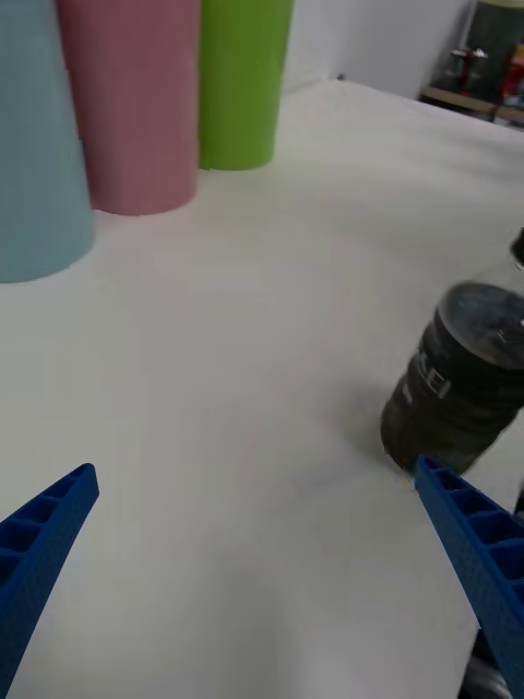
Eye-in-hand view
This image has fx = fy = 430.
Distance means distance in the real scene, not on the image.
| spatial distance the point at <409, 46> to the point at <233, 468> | 144.6 centimeters |
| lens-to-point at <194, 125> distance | 49.4 centimeters |
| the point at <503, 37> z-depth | 146.3 centimeters |
